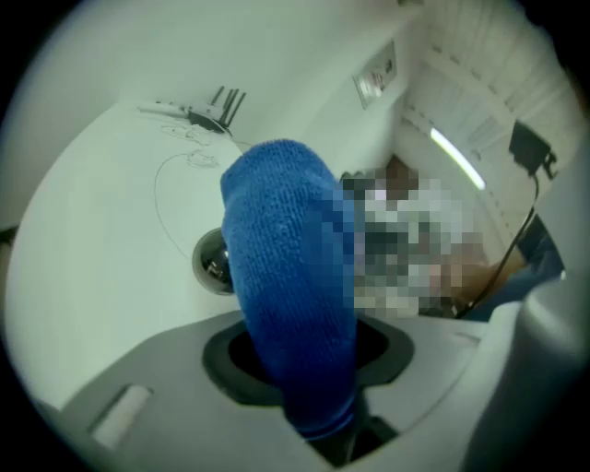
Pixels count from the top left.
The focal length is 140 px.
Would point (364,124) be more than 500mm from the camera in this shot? yes
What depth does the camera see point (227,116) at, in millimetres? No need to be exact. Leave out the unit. 510
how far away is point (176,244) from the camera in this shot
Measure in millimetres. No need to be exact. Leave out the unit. 165
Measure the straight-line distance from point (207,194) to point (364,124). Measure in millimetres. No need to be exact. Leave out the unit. 1705
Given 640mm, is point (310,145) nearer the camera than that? no
